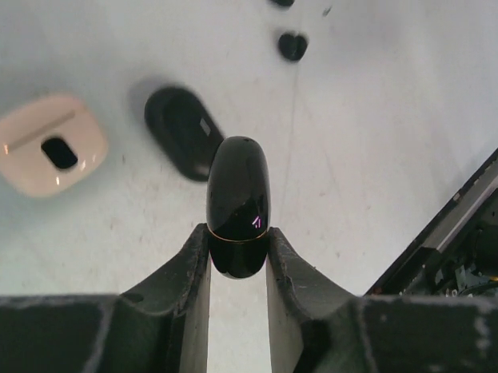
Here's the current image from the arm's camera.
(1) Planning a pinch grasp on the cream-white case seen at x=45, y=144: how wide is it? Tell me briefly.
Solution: 0.052m, roughly.
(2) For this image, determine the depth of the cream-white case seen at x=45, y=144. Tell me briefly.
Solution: Close to 0.170m.
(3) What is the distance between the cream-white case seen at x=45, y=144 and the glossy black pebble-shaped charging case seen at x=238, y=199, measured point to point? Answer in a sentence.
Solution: I'd say 0.114m.
